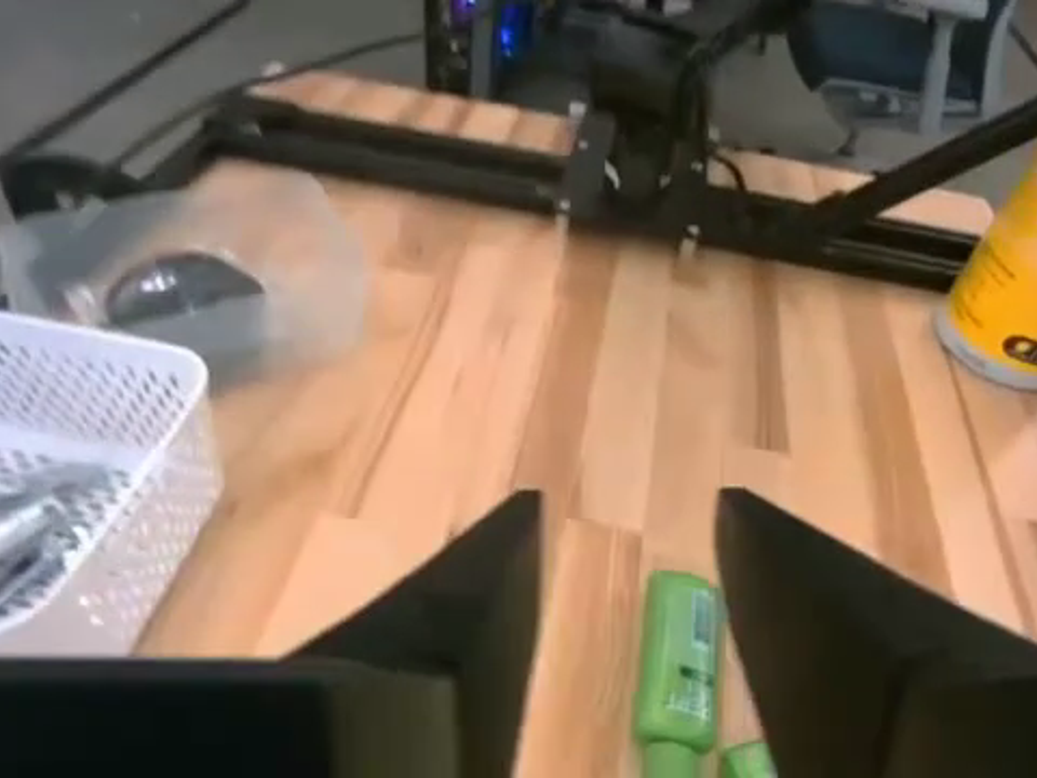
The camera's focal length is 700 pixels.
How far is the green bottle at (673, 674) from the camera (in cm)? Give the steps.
Physical size ≈ 3.3 cm
Edge pixels: (640, 673), (715, 676)
Size in the image = sqrt((715 - 640)^2 + (676 - 673)^2) = 75 px
Distance = focal length * physical size / size in the image = 700 * 3.3 / 75 = 30.8 cm
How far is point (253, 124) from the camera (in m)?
0.625
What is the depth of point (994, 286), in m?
0.487
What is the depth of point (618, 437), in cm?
43.2
